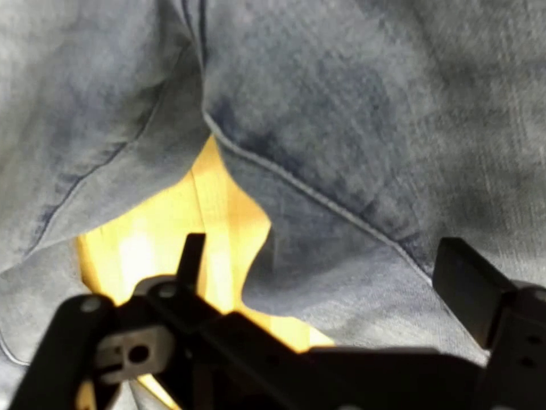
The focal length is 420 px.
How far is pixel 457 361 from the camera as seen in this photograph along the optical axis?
0.314ft

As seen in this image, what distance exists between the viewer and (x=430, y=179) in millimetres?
153

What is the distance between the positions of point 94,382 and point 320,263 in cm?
10.2

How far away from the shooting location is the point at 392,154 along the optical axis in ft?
0.492

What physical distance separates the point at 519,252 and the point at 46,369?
0.502 feet

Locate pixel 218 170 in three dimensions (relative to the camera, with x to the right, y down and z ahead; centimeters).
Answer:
(-3.4, -2.1, 25.4)

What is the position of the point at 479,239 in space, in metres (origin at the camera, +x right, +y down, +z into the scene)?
(0.076, 0.013, 0.158)

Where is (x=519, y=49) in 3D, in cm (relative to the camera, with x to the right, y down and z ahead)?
(7.0, -4.4, 12.4)

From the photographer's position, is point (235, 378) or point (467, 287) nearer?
point (235, 378)

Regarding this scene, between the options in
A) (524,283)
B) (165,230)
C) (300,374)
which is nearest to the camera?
(300,374)

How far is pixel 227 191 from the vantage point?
0.258m

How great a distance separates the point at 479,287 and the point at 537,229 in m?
0.034

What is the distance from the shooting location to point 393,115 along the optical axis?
0.476 feet

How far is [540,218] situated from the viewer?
0.146 meters

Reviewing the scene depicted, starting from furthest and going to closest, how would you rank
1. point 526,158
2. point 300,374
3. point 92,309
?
point 526,158
point 92,309
point 300,374

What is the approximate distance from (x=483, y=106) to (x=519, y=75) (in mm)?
12

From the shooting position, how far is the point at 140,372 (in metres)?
0.111

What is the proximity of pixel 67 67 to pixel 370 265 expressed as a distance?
6.09 inches

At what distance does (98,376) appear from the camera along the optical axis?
0.082 meters

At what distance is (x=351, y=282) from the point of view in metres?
0.171

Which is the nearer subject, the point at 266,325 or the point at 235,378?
the point at 235,378

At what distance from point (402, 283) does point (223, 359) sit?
10.6 cm

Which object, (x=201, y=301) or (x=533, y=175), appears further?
(x=533, y=175)
